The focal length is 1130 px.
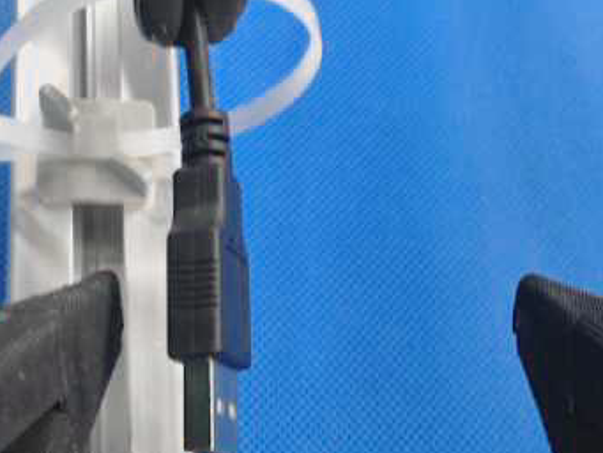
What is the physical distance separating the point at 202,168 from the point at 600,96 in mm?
129

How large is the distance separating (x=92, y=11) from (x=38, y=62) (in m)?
0.017

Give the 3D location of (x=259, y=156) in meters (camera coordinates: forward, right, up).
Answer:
(0.235, -0.009, 0.015)

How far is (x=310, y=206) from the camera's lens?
0.759 ft

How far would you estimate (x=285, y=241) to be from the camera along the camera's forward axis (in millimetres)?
226

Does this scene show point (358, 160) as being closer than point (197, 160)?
No

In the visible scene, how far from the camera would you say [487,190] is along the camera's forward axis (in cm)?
24.2

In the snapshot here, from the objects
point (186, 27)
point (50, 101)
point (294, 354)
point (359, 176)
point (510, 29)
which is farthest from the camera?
point (510, 29)

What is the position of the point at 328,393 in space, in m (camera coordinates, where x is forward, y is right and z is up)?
(0.213, 0.005, -0.032)

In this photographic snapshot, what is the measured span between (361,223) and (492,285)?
0.030 meters

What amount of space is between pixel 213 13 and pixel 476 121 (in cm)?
11.0

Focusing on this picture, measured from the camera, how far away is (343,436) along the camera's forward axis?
8.25 inches

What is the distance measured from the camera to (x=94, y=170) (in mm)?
189

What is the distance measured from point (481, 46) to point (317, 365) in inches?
3.53

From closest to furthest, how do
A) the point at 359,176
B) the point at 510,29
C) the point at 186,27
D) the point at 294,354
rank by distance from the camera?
the point at 186,27, the point at 294,354, the point at 359,176, the point at 510,29

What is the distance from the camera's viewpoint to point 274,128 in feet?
0.783

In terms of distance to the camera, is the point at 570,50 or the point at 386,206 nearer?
the point at 386,206

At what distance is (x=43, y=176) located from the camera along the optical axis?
18.9 cm

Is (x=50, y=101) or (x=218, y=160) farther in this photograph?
(x=50, y=101)

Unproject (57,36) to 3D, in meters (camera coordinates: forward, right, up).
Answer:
(0.207, -0.045, 0.035)

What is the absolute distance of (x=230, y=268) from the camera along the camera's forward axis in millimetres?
162

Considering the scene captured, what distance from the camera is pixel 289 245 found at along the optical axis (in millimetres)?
226
